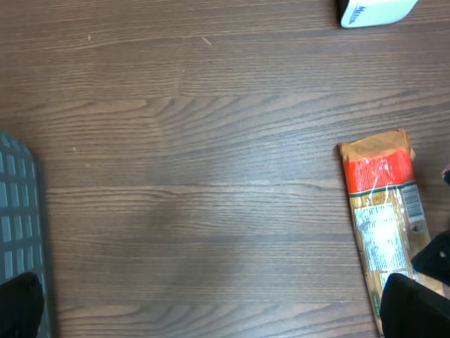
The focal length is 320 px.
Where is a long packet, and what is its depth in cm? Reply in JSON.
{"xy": [393, 236], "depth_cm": 39.7}
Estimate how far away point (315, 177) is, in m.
0.433
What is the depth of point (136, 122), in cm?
45.3
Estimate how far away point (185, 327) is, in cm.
42.8
